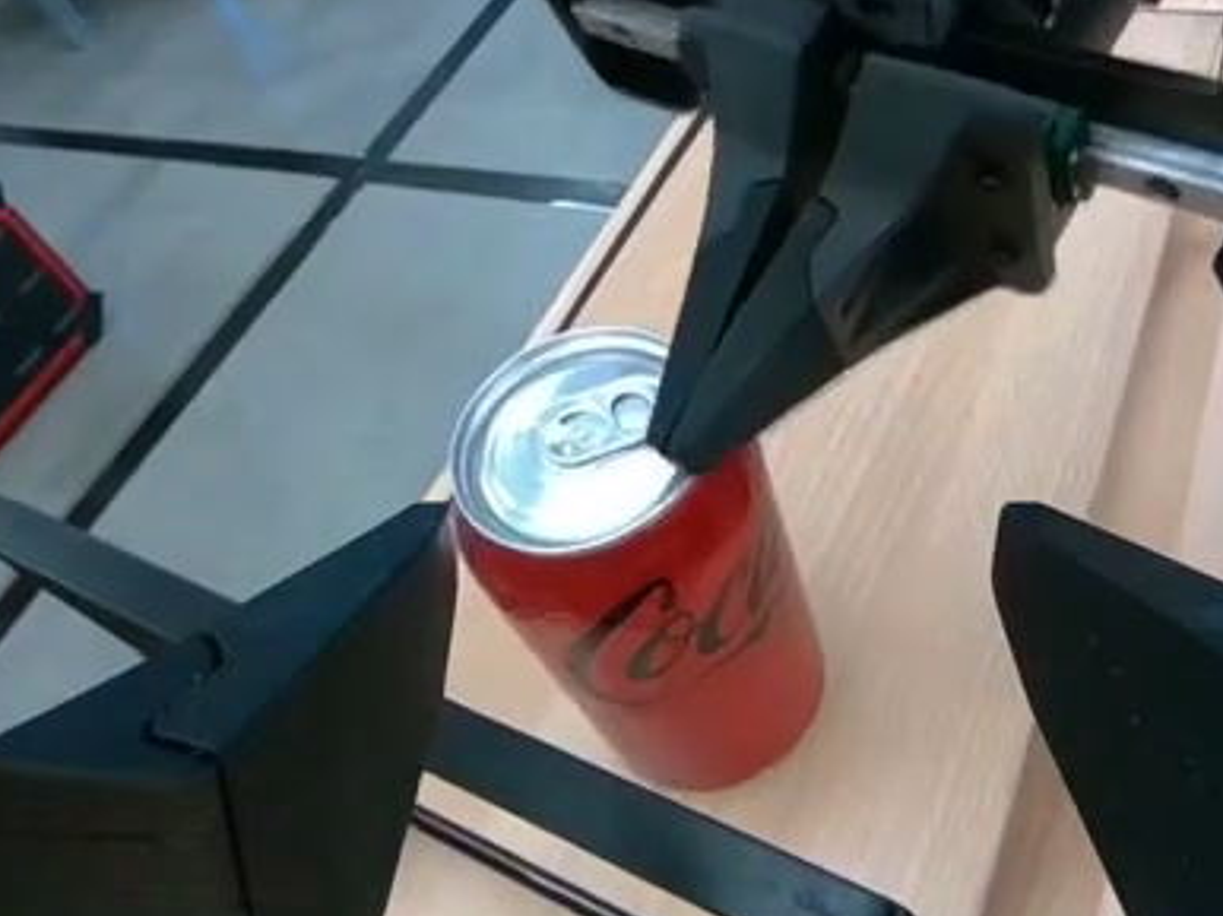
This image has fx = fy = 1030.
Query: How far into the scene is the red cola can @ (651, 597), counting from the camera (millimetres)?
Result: 195 millimetres.
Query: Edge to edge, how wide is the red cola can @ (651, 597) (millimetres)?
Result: 61 millimetres.
